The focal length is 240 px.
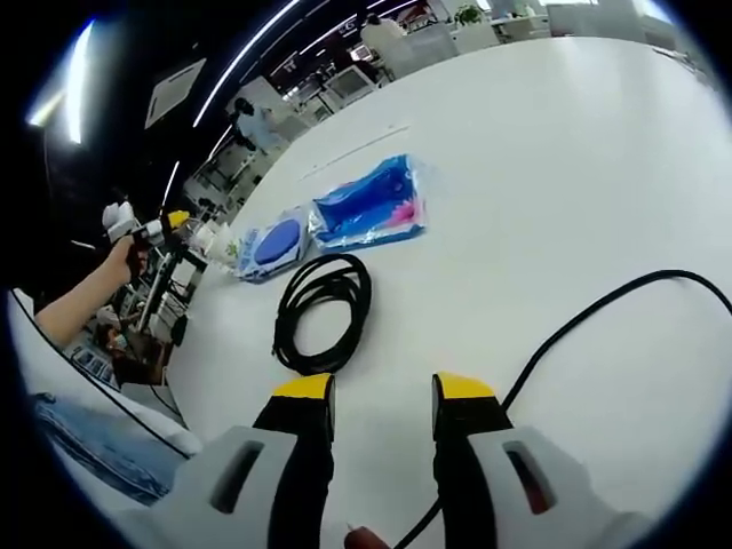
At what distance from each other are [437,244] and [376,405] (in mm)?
126

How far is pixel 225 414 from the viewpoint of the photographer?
21.3 centimetres

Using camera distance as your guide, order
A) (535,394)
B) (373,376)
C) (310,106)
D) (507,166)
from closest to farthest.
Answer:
(535,394) < (373,376) < (507,166) < (310,106)

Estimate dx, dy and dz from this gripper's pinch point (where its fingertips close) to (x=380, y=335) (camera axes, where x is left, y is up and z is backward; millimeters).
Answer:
(9, 7, -39)

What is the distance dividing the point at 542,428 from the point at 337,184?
1.248 feet

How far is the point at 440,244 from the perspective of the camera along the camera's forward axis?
182 millimetres

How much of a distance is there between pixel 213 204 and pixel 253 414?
5506 mm

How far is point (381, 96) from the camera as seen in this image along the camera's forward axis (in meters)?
0.639

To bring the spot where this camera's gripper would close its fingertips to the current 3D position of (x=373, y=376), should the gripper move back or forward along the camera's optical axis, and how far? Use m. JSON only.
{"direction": "forward", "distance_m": 0.022}

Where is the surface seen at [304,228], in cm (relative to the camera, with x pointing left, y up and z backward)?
(8.9, 4.9, -28.4)

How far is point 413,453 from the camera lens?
10.6cm

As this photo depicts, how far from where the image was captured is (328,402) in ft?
0.269

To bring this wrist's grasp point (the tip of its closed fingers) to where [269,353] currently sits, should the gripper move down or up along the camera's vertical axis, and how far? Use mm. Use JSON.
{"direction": "down", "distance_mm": 36}

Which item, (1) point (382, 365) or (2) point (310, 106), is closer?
(1) point (382, 365)

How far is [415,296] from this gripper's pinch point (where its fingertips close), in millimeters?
56

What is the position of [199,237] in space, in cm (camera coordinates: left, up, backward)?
(34.3, 5.9, -37.0)

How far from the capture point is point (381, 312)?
0.583 ft

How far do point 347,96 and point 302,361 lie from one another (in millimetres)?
2838

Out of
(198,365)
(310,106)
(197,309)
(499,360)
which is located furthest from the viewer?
(310,106)

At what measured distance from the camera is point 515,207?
0.159 m

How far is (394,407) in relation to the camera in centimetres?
12.9

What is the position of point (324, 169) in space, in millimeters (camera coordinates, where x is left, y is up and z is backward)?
(108, 199, -451)

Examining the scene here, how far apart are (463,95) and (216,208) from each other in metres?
5.236

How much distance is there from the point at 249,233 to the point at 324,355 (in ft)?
1.142

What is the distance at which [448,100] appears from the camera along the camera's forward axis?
34.4 cm

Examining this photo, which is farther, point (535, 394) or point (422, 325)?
point (422, 325)

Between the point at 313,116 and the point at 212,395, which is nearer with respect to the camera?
the point at 212,395
